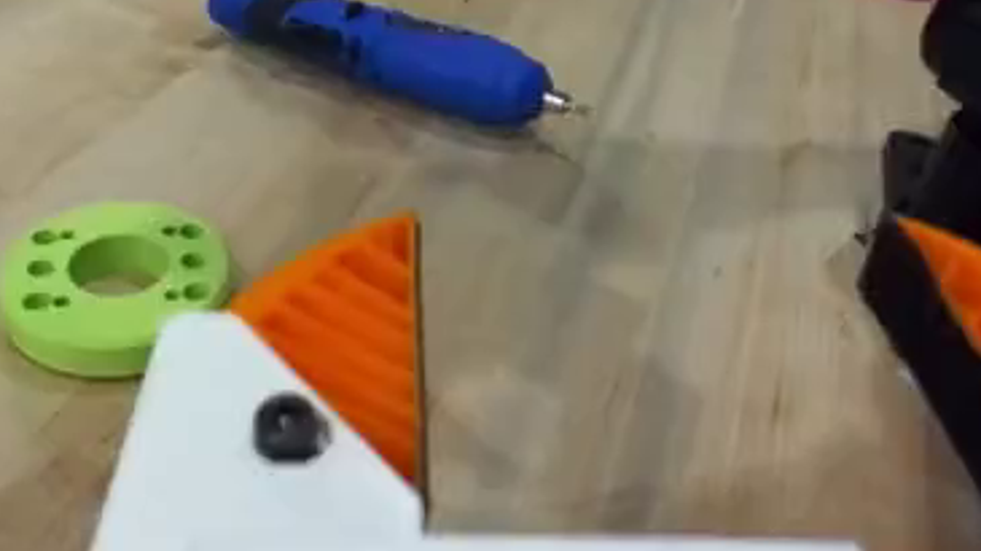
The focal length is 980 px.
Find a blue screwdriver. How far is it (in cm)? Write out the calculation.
Position in the image: (452, 68)
Endpoints: (386, 88), (408, 13)
Span in the image = sqrt((408 - 386)**2 + (88 - 13)**2) = 78 px
Physical span ~ 4.4 cm
Distance = focal length * physical span / span in the image = 980 * 4.4 / 78 = 55.3 cm
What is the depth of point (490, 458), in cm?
35.5
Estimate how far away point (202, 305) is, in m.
0.372
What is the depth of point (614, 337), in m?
0.414
